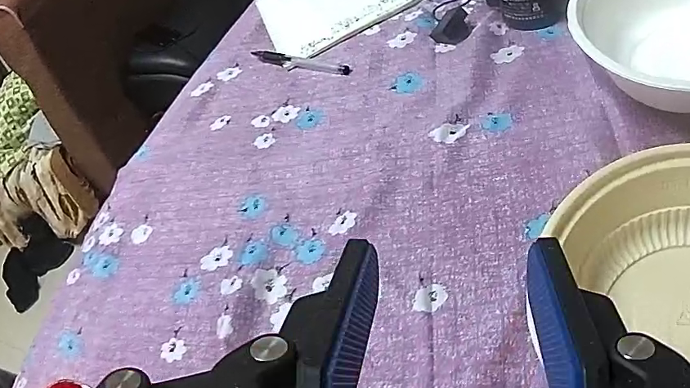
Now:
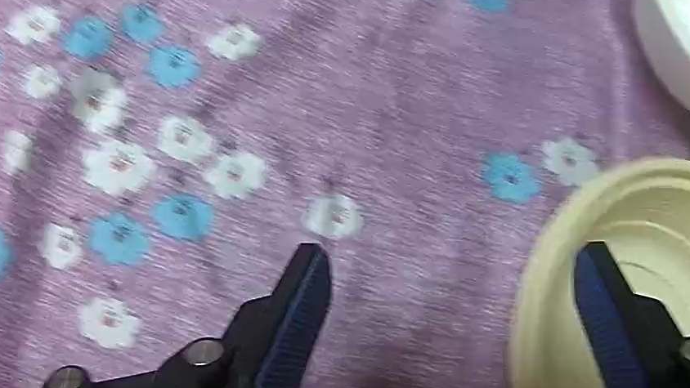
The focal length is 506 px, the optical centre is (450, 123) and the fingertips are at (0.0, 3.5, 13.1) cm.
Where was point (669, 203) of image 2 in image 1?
[664, 186]
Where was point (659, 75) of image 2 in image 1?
[645, 103]
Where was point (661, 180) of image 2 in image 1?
[631, 174]
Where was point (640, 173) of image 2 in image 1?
[604, 177]
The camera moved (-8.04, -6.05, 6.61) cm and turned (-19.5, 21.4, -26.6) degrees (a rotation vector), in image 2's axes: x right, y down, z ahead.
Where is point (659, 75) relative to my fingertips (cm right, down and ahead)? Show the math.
In image 1: (645, 103)
Lens distortion: significant, but it mostly cancels in the depth
With the camera's turn undone = (645, 103) rotated by (19.5, -21.4, 26.6) degrees = (484, -19)
Disparity in x = 484 - 659 = -175 px
Pixels from centre = 484 - 450 = 34 px
Depth = (focal length · move right - pixels from centre · move ahead) / disparity = (506 · (-8.04) - 34 · 6.61) / (-175) = (-4068.24 - 224.74) / (-175) = -4292.98 / (-175) = 24.5 cm
Right of the camera ≈ 10.9 cm
Down from the camera ≈ -2.5 cm
From the fingertips = (right, down, depth) - fingertips = (10.9, -2.5, 24.5) - (0.0, 3.5, 13.1) = (10.9, -6.0, 11.4) cm
Would closing now pinch that exact spot? no
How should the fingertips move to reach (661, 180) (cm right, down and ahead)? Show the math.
In image 1: (631, 174)
Lens distortion: significant, but it mostly cancels in the depth
With the camera's turn undone = (631, 174) rotated by (19.5, -21.4, 26.6) degrees = (440, 36)
Disparity in x = 440 - 661 = -221 px
Pixels from centre = 440 - 450 = -10 px
Depth = (focal length · move right - pixels from centre · move ahead) / disparity = (506 · (-8.04) - (-10) · 6.61) / (-221) = (-4068.24 - (-66.1)) / (-221) = -4002.14 / (-221) = 18.1 cm
Right of the camera ≈ 8.1 cm
Down from the camera ≈ 2.2 cm
From the fingertips = (right, down, depth) - fingertips = (8.1, 2.2, 18.1) - (0.0, 3.5, 13.1) = (8.1, -1.3, 5.0) cm
Would closing now pinch that exact spot? no
